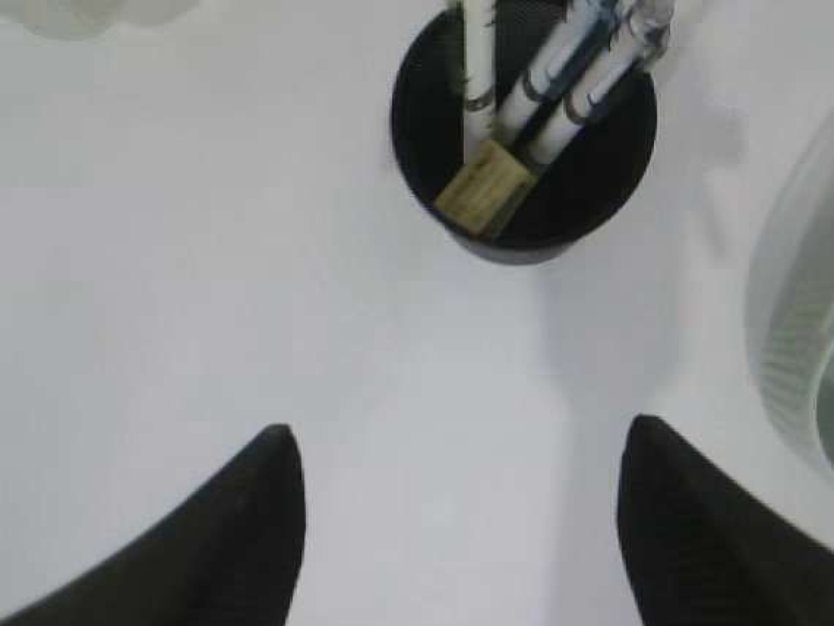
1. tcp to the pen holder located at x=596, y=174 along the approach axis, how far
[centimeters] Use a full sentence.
The approach depth from the fingertips to the pen holder located at x=596, y=174 is about 15.8 cm.
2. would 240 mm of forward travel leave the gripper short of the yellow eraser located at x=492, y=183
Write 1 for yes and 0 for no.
0
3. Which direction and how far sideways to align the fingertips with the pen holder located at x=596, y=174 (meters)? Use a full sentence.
The TCP must translate sideways to align with the pen holder located at x=596, y=174, by 0.051 m right.
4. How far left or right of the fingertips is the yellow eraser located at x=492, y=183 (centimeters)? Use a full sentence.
The TCP must translate sideways to align with the yellow eraser located at x=492, y=183, by 1.2 cm right.
